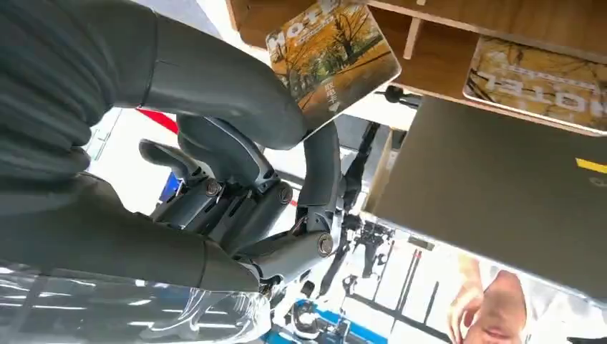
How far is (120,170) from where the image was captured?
124.03 inches

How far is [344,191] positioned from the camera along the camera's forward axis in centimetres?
206.3

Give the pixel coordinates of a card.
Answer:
[332,54]
